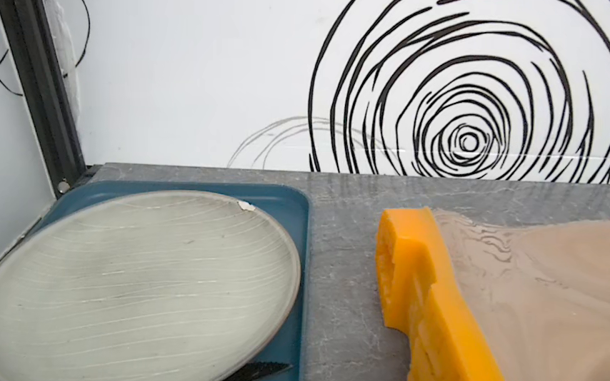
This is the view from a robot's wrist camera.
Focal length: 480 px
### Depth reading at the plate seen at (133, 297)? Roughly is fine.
0.30m

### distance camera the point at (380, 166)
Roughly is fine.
0.53m

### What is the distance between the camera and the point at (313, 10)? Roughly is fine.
0.47m

